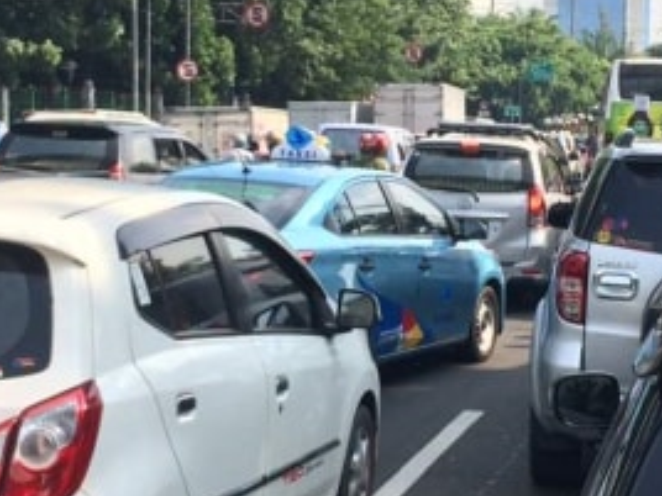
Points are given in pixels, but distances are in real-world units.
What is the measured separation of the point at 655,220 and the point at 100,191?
3.10m

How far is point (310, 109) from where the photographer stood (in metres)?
46.2

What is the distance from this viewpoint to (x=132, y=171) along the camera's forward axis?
52.1 feet

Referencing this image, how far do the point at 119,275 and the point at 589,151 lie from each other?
4061cm

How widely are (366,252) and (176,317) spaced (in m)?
5.16

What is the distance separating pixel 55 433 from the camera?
160 inches

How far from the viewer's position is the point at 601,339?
7128 millimetres

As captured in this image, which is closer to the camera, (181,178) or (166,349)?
(166,349)

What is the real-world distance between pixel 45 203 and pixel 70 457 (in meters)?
0.97

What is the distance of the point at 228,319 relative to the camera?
5303 millimetres

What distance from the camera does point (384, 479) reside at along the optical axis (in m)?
7.89

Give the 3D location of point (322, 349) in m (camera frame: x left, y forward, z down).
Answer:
(0.04, 6.15, 0.42)

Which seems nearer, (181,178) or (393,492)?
(393,492)

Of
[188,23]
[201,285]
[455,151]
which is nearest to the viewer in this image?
[201,285]

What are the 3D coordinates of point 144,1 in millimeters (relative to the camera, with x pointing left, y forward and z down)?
(5903, 47961, -7836)

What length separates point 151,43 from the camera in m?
49.4

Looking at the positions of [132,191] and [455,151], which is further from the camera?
[455,151]

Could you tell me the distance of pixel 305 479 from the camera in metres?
5.83

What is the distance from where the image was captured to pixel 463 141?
1529cm

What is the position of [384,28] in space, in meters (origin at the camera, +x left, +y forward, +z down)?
(-2.07, 57.64, -8.48)

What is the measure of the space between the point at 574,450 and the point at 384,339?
290cm

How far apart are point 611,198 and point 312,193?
9.92 feet

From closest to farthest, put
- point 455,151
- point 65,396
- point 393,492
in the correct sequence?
1. point 65,396
2. point 393,492
3. point 455,151
